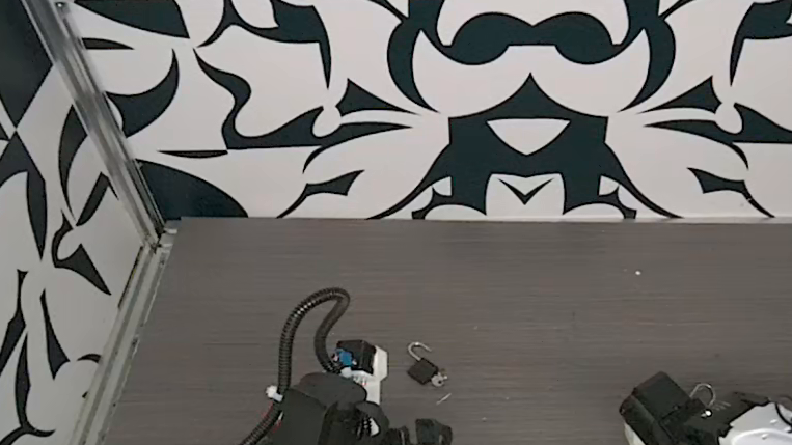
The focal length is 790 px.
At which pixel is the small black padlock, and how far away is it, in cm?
(422, 369), 106.6 cm
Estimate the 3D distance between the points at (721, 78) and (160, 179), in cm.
86.0
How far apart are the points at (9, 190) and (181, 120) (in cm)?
27.4
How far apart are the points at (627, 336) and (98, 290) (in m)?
0.782
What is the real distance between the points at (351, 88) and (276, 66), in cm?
10.4
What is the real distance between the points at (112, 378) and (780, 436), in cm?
90.0
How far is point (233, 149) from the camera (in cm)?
119.4
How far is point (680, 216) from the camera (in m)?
1.291
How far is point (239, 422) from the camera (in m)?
0.633
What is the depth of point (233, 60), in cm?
107.5
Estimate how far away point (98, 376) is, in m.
1.126
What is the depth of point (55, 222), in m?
1.040
